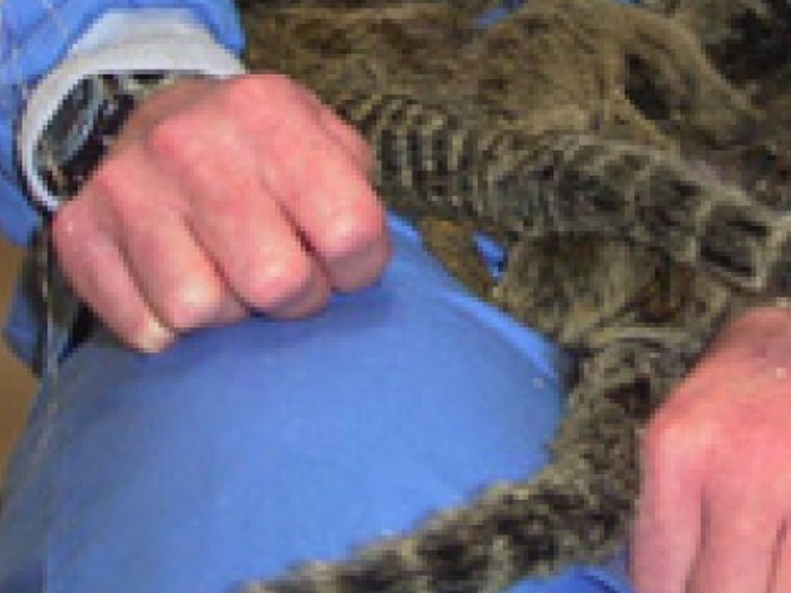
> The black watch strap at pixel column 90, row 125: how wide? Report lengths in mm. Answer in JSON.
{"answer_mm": 19}
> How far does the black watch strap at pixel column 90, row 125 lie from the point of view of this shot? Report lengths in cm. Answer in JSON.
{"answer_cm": 60.9}
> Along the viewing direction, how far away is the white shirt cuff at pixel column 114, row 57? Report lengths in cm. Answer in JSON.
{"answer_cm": 60.5}
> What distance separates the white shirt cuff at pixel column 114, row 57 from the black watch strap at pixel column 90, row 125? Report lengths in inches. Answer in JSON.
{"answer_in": 0.9}
